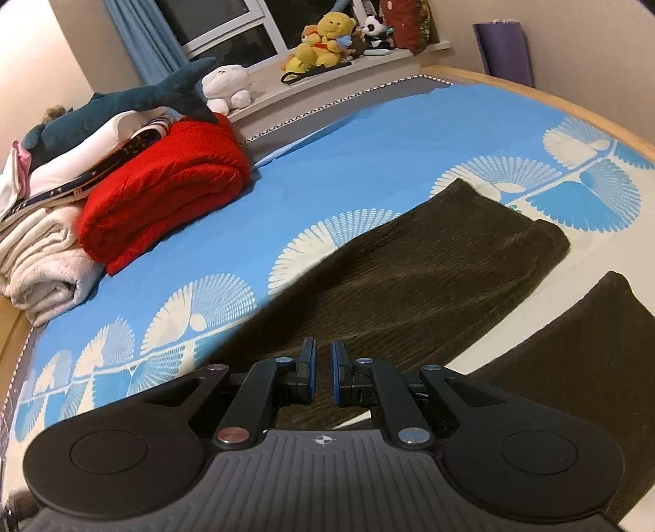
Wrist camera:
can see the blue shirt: NO
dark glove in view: NO
